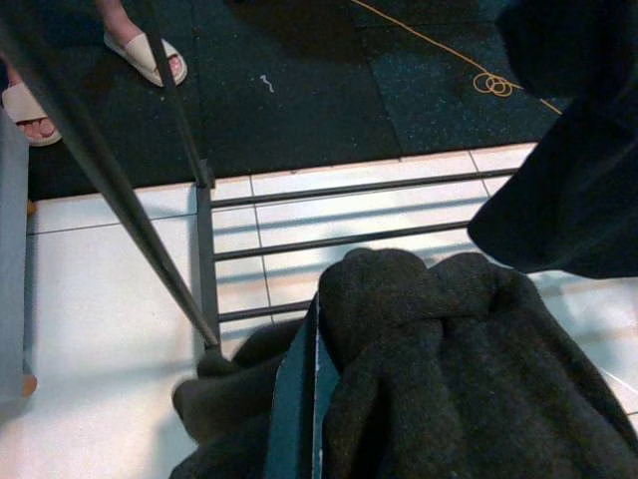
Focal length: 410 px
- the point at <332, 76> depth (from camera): 104 centimetres
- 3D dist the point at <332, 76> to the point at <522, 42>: 72 centimetres
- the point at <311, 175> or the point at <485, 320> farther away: The point at <311, 175>
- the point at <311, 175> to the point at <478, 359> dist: 86 centimetres
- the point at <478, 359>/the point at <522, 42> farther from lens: The point at <522, 42>
